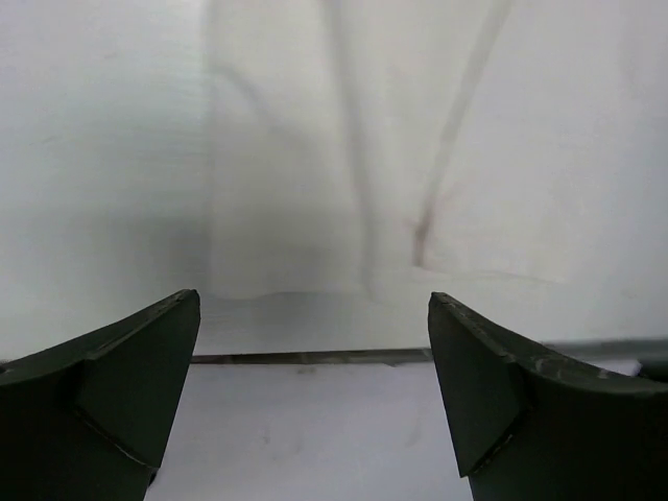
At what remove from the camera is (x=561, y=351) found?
1.047 ft

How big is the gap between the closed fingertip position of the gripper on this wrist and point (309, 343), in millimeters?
130

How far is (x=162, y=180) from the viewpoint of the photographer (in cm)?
20.8

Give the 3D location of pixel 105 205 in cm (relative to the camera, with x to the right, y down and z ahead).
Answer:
(-11.3, -2.5, 20.9)

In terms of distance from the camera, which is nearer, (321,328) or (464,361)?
(464,361)

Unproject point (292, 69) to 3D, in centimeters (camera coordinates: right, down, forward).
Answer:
(-1.6, -8.8, 19.5)

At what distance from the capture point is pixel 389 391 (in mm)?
301

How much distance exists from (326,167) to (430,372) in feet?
0.565

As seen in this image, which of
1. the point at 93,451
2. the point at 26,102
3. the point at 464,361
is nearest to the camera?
the point at 93,451

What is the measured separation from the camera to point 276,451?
31.0 cm

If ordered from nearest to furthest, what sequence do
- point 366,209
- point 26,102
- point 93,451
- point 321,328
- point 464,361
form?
point 93,451 → point 464,361 → point 26,102 → point 366,209 → point 321,328

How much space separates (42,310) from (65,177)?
82 mm

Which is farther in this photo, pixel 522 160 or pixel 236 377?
pixel 236 377

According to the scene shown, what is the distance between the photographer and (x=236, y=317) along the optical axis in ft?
0.831

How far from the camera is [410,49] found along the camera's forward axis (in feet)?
0.656

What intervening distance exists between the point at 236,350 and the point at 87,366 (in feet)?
0.611

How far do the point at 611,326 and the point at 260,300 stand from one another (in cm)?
27.2

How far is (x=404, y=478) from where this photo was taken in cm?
35.4

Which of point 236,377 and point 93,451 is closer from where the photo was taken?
point 93,451

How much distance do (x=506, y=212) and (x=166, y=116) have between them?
0.201 m

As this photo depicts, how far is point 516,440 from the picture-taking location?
7.9 centimetres

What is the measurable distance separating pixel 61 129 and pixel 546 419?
0.719 feet

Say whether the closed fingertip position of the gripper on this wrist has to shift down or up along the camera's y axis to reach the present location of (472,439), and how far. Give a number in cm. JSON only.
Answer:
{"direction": "down", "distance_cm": 3.0}

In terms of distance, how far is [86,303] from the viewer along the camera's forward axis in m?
0.231

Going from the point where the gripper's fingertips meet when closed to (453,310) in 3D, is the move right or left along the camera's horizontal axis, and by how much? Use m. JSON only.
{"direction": "right", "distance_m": 0.043}

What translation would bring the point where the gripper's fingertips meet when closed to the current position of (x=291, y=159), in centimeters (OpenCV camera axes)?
(-1.3, -6.7, 6.5)

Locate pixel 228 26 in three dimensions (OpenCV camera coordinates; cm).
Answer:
(-4.4, -10.2, 18.2)
